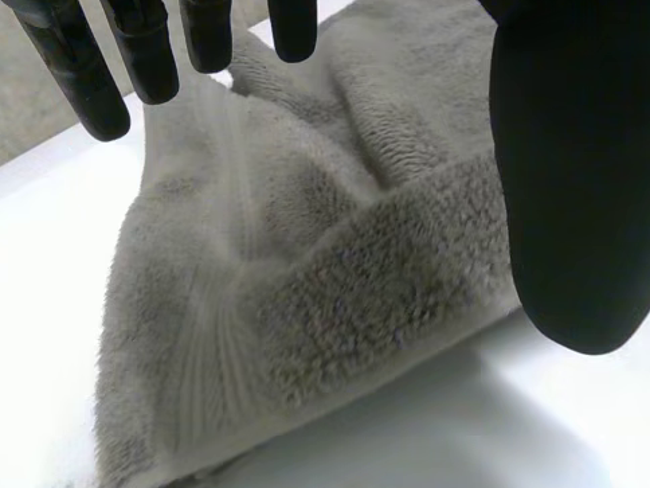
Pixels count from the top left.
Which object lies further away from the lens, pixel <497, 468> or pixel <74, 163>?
Pixel <74, 163>
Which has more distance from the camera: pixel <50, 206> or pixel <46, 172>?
Pixel <46, 172>
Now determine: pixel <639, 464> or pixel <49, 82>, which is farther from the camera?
Pixel <49, 82>
